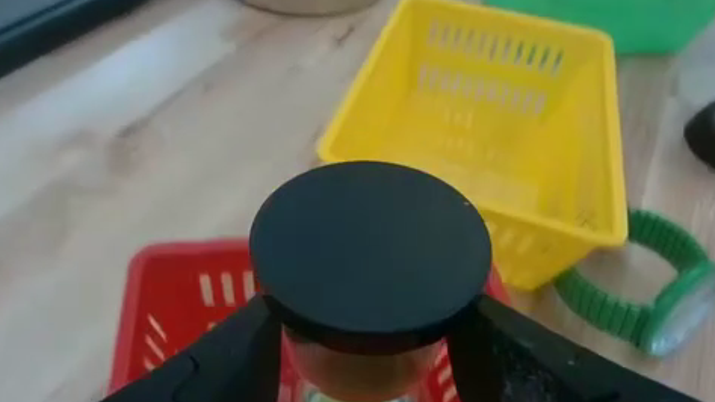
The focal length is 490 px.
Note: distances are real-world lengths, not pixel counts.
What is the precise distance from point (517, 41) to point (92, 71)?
0.26 meters

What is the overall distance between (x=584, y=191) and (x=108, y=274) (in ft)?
0.67

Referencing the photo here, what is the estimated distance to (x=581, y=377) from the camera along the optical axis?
66 millimetres

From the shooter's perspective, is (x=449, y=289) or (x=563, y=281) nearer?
(x=449, y=289)

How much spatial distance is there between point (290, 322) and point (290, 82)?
250mm

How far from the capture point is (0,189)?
0.750ft

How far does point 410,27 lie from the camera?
28.5 centimetres

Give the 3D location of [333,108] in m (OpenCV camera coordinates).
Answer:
(-0.015, -0.056, 0.298)

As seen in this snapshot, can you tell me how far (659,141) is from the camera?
30.7cm

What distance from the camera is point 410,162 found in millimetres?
270

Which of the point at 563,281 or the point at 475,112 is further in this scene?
the point at 475,112

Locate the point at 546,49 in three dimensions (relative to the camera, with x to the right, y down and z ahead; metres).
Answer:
(0.102, -0.082, 0.276)

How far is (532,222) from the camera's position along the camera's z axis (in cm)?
17.2

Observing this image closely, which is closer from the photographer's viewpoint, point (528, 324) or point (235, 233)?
point (528, 324)

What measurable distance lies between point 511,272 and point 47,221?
210mm

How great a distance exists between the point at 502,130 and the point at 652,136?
9.4 cm

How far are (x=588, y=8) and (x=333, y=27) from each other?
0.17 m

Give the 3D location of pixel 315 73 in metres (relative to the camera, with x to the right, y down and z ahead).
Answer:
(-0.028, -0.083, 0.321)

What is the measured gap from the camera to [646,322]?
187 millimetres

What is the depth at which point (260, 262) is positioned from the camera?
0.289ft

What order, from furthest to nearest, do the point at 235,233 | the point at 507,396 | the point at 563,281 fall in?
the point at 235,233 > the point at 563,281 > the point at 507,396

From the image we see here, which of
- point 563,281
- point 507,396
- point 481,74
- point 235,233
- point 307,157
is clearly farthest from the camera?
point 481,74

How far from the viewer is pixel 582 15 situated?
1.071 ft
